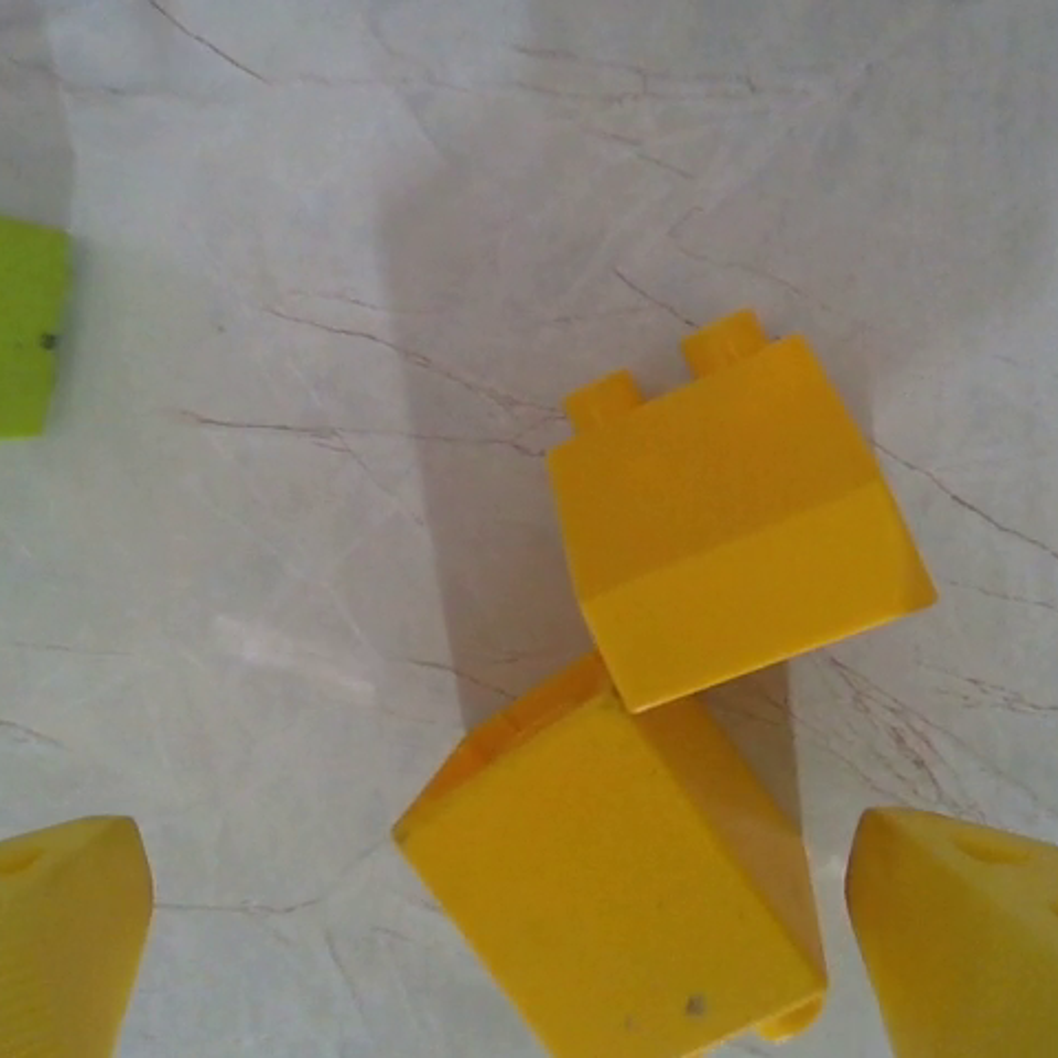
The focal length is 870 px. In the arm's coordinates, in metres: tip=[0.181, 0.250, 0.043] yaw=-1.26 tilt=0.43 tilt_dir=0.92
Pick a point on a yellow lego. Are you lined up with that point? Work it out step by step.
Yellow lego: pixel (624, 893)
Going straight down, the gripper lands at: (499, 850)
Offset right in the image ~ 0.014 m
Offset up in the image ~ -0.003 m
Image right, in the arm's axes = (cos(yaw), sin(yaw)) = (cos(-1.26), sin(-1.26)) = (0.306, -0.952)
Image up, in the arm's axes = (-sin(yaw), cos(yaw)) = (0.952, 0.306)
Move = offset right * image right + offset up * image up = 0.014 * (0.306, -0.952) + (-0.003) * (0.952, 0.306) = (0.001, -0.014) m
Goal = tip + move = (0.181, 0.250) + (0.001, -0.014) = (0.182, 0.236) m
Length of the move = sqrt(0.001**2 + (-0.014)**2) = 0.014 m
Lined up (within 0.02 m)? 0.014 < 0.02, so yes
